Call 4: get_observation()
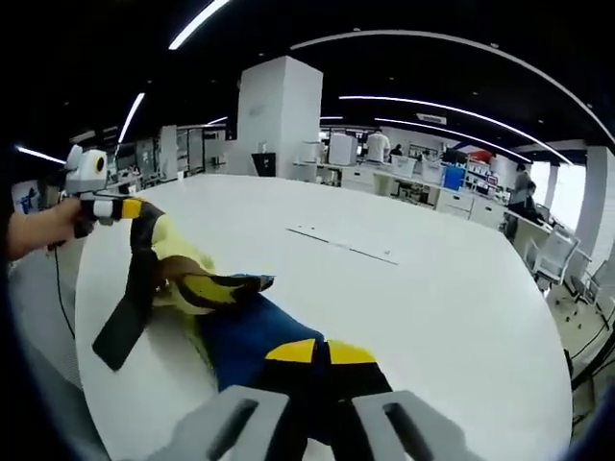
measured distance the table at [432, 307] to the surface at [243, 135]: 335.8 cm
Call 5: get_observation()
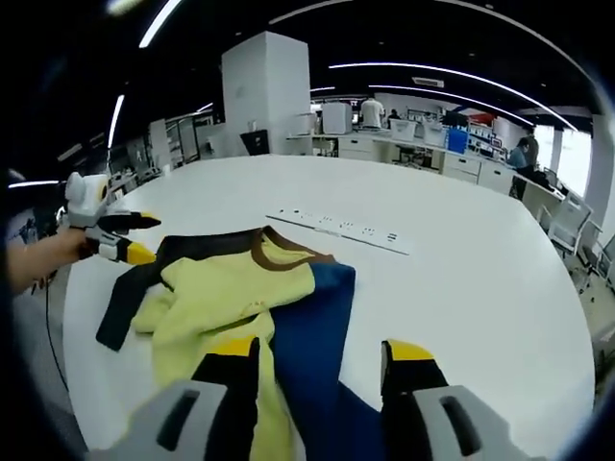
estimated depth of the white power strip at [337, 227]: 36.2 cm
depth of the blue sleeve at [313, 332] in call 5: 18.5 cm
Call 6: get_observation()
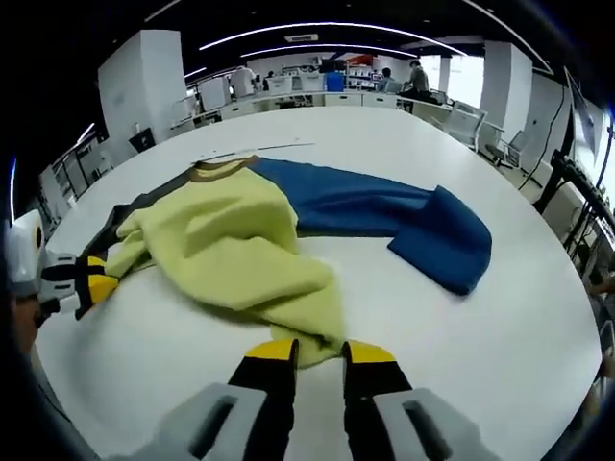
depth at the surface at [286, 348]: 9.7 cm
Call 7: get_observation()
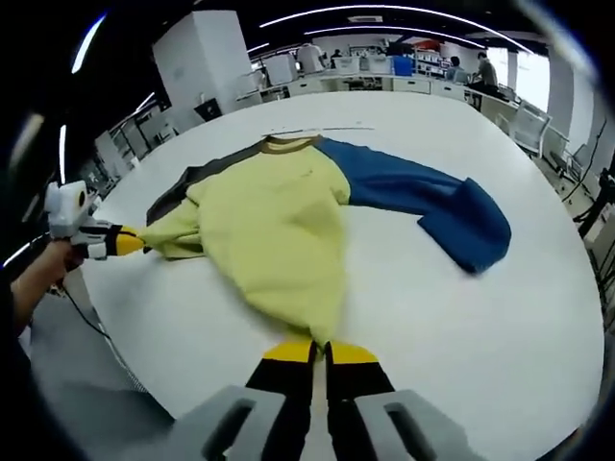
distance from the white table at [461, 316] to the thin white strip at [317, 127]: 47.8 cm
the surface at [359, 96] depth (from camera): 65.7 cm
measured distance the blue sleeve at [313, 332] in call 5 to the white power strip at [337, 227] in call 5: 21.5 cm
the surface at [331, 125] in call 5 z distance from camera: 201.5 cm
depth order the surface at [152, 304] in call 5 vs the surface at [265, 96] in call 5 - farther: the surface at [265, 96] in call 5
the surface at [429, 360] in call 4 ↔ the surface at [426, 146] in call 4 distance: 671.6 cm
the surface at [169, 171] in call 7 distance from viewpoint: 52.8 cm
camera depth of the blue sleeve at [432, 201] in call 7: 21.2 cm
